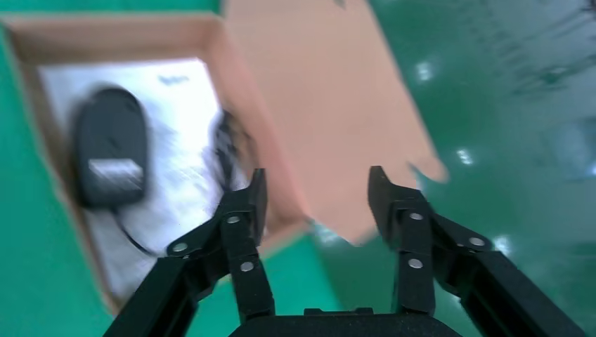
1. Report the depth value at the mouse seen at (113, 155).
11 in
